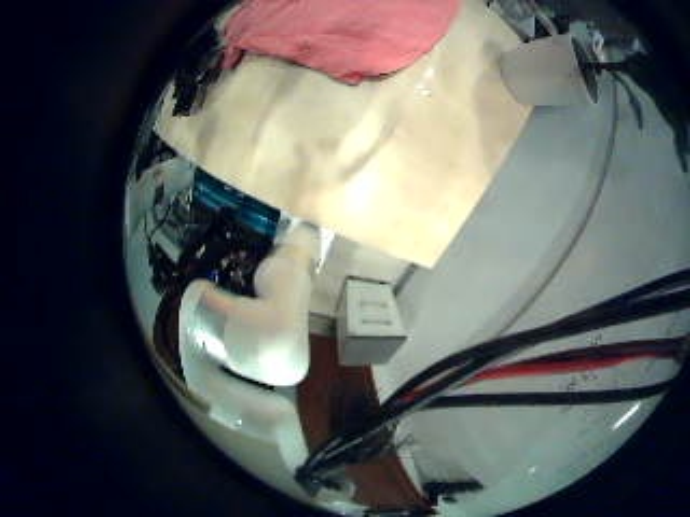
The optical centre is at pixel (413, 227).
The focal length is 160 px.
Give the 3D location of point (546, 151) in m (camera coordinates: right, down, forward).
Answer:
(0.711, -0.408, 0.660)

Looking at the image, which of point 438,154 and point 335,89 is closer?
point 335,89

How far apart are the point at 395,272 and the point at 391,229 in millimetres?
995

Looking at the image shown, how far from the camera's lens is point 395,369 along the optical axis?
39.75 inches

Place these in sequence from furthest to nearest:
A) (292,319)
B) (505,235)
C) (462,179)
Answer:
(505,235), (462,179), (292,319)

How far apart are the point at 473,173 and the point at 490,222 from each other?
55.3 cm

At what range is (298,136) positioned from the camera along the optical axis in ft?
0.753

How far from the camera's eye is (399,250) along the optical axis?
0.409m

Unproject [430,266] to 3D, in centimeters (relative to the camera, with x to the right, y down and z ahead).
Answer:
(4.6, 11.2, 46.2)

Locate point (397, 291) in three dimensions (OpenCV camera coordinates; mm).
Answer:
(-137, 537, 1291)

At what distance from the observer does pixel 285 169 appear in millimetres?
244

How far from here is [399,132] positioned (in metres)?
0.288

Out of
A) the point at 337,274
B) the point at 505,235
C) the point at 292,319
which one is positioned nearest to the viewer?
the point at 292,319

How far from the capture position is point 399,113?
0.271 meters

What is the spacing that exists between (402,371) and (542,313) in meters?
1.056

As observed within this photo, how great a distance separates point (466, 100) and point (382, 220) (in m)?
0.336

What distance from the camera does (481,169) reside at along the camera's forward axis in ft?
1.250

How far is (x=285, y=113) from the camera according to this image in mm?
200

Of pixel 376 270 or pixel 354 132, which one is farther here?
pixel 376 270

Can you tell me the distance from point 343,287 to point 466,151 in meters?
1.279

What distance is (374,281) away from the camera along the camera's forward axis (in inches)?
50.05

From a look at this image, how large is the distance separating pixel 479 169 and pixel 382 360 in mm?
1409

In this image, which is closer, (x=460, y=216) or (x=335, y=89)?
(x=335, y=89)
